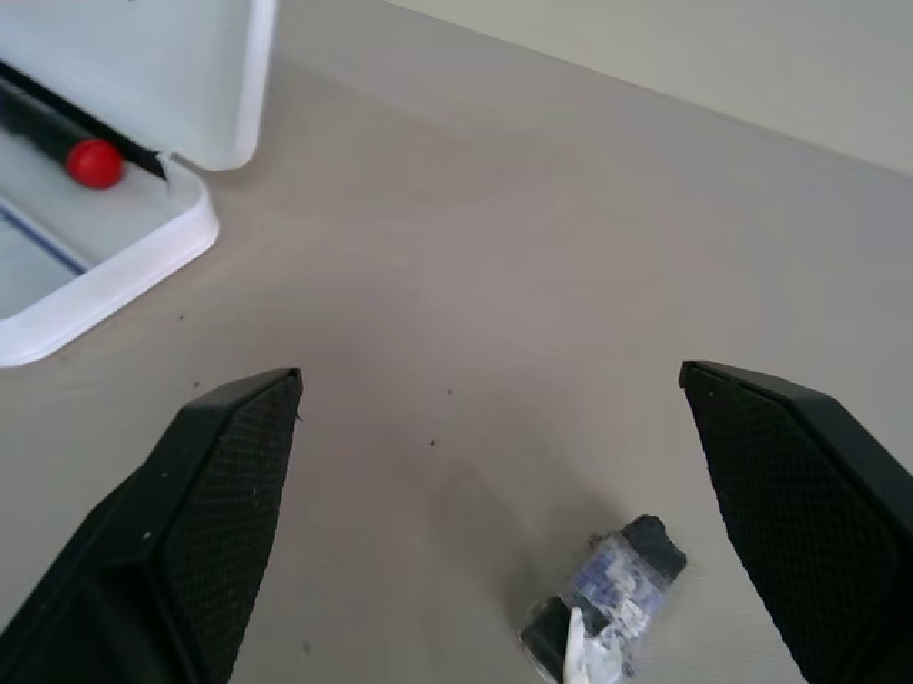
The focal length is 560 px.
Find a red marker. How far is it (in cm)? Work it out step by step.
Pixel: (93, 163)
Edge pixels: (46, 153), (66, 118)
Apparent span = √((66 − 46)² + (153 − 118)²) = 40 px
Physical span ≈ 1.6 cm
Depth = focal length × physical span / apparent span = 560 × 1.6 / 40 = 22.4 cm
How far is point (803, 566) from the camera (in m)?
0.069
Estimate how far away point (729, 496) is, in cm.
8.6
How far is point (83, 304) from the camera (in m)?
0.168
